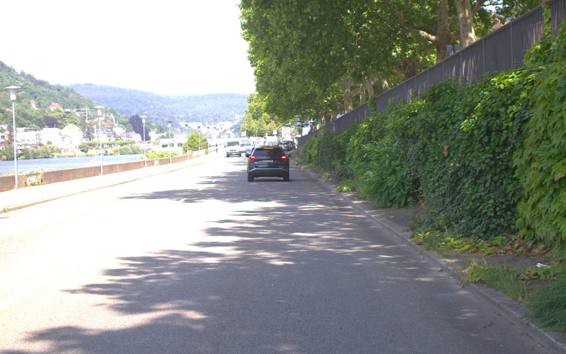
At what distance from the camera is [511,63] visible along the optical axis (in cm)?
1378

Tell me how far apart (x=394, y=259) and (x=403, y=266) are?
2.23 feet

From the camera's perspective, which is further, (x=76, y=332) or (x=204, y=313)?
(x=204, y=313)

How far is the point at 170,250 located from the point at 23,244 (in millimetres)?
2831

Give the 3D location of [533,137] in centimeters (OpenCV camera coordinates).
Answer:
(298, -47, 1274)

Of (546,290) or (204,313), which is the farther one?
(204,313)

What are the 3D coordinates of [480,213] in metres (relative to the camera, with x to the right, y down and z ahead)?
(2.58, 0.47, 14.03)

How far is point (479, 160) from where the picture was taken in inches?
559

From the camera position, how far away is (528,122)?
12933 mm

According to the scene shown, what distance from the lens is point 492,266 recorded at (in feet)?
34.1

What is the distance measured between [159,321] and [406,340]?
2032 mm

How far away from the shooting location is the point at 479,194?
14.0 meters

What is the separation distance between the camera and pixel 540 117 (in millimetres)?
12297

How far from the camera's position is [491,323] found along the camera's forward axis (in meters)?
8.41

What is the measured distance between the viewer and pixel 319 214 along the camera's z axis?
66.9ft

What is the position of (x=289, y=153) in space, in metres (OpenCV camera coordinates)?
(0.29, -0.97, 44.48)

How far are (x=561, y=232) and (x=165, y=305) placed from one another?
5.00 m

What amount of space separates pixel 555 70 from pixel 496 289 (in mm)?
3115

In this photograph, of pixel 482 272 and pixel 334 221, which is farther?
pixel 334 221

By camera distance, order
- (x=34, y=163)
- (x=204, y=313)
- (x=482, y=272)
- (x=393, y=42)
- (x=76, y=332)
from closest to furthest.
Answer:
1. (x=76, y=332)
2. (x=204, y=313)
3. (x=482, y=272)
4. (x=393, y=42)
5. (x=34, y=163)

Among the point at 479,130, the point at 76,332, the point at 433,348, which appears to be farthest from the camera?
the point at 479,130

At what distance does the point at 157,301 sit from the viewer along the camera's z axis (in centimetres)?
952

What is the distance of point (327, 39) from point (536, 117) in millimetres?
34590
